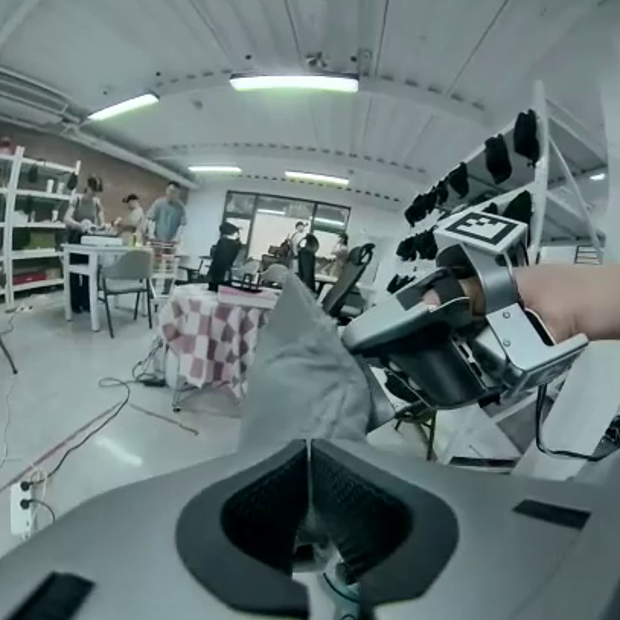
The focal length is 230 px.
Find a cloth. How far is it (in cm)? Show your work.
Pixel: (212, 335)
Opposite edges: (192, 384), (218, 302)
Span in the image = √((218 - 192)² + (384 - 302)²) = 86 px
Physical span ≈ 34.6 cm
Depth = focal length × physical span / span in the image = 230 × 34.6 / 86 = 92.5 cm
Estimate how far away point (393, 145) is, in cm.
271.5
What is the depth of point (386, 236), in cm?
475.2
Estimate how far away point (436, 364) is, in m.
0.171
